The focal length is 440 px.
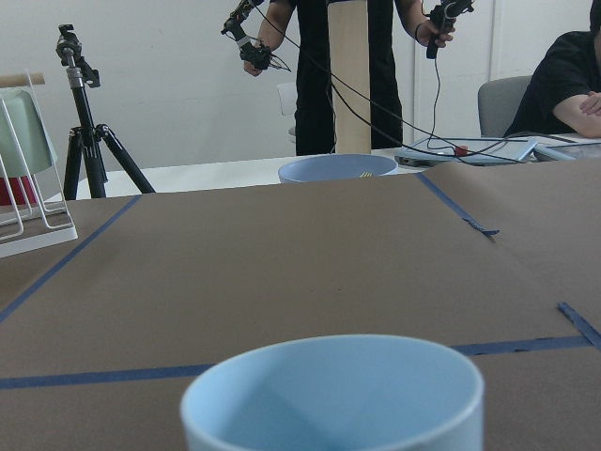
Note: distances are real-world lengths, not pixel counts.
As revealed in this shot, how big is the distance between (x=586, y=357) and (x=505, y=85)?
1736 millimetres

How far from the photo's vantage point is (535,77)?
137.7 centimetres

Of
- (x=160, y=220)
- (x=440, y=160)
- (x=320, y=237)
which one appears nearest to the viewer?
(x=320, y=237)

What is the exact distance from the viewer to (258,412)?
16.3 centimetres

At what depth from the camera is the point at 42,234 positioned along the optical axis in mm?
478

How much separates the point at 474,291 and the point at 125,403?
24.0 cm

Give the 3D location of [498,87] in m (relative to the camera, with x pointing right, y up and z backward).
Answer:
(0.786, 0.559, -1.740)

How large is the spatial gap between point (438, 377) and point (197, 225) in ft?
1.236

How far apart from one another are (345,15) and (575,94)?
28.00 inches

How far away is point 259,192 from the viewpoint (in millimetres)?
601

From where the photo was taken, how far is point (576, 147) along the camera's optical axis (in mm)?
1014

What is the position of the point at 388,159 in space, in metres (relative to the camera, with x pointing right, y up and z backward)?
(0.150, 0.118, -0.749)

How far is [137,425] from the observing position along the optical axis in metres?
0.223

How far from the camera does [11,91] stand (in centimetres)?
45.4

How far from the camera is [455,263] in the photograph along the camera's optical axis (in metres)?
0.361

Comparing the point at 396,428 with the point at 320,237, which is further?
the point at 320,237

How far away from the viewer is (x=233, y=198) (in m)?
0.582

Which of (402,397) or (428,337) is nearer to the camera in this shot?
(402,397)

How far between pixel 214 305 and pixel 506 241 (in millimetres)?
262

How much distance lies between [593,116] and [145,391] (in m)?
1.352

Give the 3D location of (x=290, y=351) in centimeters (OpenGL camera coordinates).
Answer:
(-0.4, -5.0, -17.6)

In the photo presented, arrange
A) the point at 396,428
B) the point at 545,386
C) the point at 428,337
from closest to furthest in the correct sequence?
the point at 396,428 → the point at 545,386 → the point at 428,337

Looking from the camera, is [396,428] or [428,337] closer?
[396,428]
